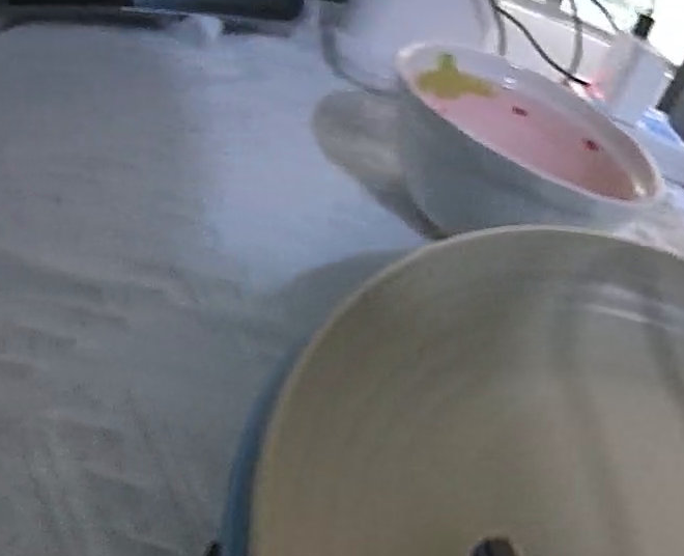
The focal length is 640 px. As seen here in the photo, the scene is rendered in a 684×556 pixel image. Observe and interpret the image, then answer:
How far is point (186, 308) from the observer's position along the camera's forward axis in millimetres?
187

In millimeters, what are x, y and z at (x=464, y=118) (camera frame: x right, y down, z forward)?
(57, -77, 292)

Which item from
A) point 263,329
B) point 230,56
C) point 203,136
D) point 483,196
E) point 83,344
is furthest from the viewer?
point 230,56

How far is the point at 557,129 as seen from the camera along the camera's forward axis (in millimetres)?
292

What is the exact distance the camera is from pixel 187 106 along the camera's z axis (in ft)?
0.915

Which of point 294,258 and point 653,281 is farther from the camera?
point 294,258

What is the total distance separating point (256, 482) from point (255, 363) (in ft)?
0.275

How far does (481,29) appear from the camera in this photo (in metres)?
0.373

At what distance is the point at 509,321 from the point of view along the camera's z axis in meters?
0.166

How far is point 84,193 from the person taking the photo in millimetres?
215

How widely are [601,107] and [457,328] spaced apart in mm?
306

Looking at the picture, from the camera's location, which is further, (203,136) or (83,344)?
(203,136)

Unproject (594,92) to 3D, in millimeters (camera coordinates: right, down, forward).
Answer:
(172, -135, 406)

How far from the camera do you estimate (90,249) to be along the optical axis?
7.68 inches

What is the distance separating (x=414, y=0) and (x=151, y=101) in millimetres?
174

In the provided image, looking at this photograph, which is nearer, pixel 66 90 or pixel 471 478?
pixel 471 478

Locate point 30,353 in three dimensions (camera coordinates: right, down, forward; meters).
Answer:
(-0.085, 0.018, 0.159)

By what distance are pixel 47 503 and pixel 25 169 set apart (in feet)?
0.451

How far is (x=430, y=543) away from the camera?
4.68 inches

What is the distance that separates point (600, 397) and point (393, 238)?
0.108 m

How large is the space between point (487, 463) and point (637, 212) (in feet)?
0.420

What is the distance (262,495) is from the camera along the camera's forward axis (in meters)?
0.095

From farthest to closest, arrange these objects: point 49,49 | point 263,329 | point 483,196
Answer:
1. point 49,49
2. point 483,196
3. point 263,329
